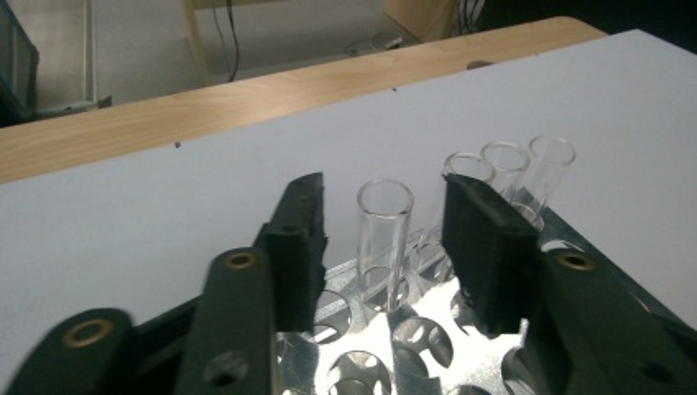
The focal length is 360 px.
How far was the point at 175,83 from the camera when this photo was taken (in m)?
1.589

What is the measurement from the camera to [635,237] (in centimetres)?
24.4

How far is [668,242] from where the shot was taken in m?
0.243

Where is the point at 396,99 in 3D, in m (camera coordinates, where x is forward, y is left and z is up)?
(0.339, -0.047, 0.093)

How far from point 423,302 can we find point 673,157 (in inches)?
12.69

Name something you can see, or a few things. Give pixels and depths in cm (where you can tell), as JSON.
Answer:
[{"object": "clear glass tube", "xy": [382, 239]}, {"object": "metal rack", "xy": [428, 329], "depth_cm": 11.7}]

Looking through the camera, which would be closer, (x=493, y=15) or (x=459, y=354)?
(x=459, y=354)

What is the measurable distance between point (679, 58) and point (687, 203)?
0.913 ft

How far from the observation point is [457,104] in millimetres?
340

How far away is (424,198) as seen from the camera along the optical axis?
0.257m

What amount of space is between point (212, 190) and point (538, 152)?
204 mm

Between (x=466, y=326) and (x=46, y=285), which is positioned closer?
(x=466, y=326)

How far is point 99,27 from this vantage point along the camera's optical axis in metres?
1.910

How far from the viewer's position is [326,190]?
25.6 cm

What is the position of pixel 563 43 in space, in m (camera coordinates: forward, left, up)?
(0.489, -0.297, 0.213)

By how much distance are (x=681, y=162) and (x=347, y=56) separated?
1.658 metres

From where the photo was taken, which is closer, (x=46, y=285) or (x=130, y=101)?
(x=46, y=285)

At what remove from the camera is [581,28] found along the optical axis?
52.7cm
